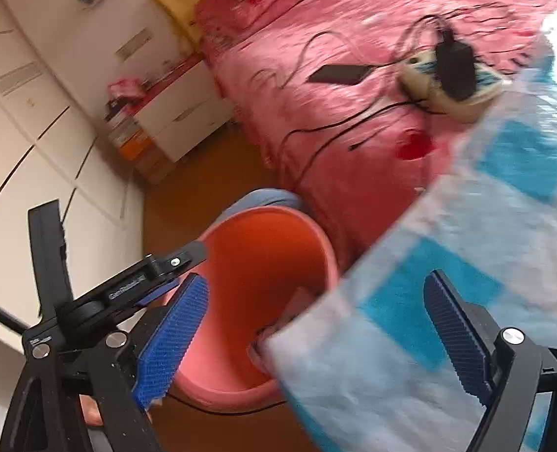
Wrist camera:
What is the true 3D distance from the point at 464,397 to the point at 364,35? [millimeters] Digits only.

761

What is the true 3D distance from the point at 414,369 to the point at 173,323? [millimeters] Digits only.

106

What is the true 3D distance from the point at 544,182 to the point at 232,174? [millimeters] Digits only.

1379

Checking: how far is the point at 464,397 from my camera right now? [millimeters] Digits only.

99

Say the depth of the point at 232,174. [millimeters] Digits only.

1432

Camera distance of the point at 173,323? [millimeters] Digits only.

93

